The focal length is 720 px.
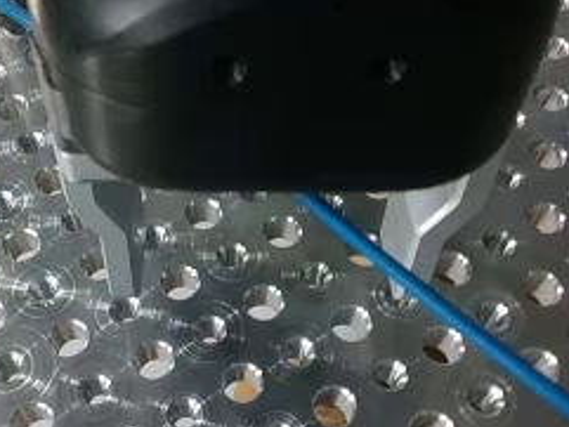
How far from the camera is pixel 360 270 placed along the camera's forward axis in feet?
0.56

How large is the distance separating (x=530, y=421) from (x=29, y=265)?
0.12 m

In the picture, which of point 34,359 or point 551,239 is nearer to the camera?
point 34,359

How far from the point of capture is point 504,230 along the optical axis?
181mm

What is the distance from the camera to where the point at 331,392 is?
0.510 feet

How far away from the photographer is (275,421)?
0.15m

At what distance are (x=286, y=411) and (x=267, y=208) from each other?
0.170 feet

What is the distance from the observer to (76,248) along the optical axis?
169mm

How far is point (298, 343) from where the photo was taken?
16.1cm

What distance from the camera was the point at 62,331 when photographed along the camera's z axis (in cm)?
15.8

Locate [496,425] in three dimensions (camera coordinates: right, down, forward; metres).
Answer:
(0.044, 0.044, 0.153)

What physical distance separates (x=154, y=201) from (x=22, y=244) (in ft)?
0.11

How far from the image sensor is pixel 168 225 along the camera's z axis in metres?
0.17

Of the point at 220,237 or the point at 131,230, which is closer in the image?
the point at 131,230

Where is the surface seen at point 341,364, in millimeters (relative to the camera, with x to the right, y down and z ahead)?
(12, 33, 158)

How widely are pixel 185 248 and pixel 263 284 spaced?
0.02 meters

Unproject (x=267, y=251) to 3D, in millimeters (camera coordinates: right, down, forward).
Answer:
(-4, 9, 173)

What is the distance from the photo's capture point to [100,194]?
5.54 inches

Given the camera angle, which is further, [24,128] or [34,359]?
[24,128]

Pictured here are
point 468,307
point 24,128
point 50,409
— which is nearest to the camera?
point 50,409

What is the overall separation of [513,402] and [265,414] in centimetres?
5.3

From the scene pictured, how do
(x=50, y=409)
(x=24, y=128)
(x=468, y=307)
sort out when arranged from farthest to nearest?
(x=24, y=128), (x=468, y=307), (x=50, y=409)
